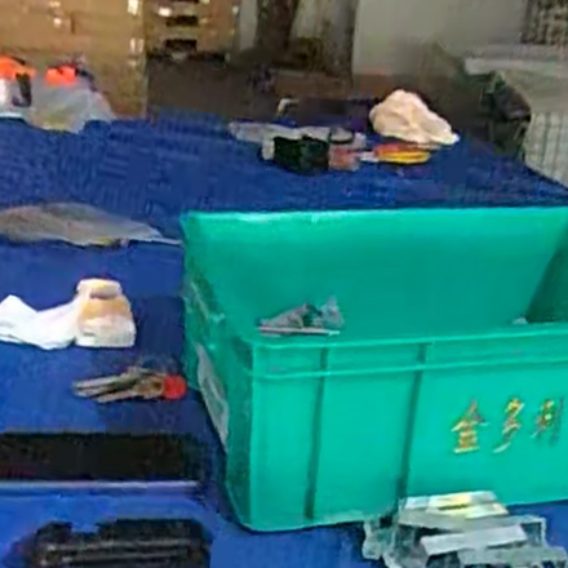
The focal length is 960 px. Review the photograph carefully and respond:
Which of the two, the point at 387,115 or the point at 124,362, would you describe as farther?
the point at 387,115

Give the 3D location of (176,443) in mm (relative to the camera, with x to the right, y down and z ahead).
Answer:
(-83, 123, 738)

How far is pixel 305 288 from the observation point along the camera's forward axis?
3.071ft

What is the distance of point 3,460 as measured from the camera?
0.722m

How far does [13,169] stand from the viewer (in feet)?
6.295

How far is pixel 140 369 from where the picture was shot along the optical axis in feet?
2.849

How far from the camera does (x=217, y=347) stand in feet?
2.300

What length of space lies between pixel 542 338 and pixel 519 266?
0.969 feet

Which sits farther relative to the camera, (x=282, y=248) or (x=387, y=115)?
(x=387, y=115)

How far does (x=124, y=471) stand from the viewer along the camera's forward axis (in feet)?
2.339

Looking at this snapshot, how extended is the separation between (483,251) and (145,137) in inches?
41.70

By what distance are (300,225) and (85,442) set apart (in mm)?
286

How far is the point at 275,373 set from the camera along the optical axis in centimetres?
61.7

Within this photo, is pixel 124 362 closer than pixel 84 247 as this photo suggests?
Yes

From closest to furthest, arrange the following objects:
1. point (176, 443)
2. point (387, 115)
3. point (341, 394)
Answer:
point (341, 394) → point (176, 443) → point (387, 115)

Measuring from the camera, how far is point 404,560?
61.0cm

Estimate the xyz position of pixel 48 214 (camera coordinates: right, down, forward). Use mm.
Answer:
(-291, -85, 1212)

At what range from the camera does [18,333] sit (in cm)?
93.8

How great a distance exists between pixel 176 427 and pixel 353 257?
0.795 feet

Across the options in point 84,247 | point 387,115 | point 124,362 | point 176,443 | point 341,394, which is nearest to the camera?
point 341,394

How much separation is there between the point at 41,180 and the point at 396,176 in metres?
0.696

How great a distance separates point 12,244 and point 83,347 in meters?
0.310

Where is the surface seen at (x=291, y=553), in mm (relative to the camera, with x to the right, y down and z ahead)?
(5, 178, 625)
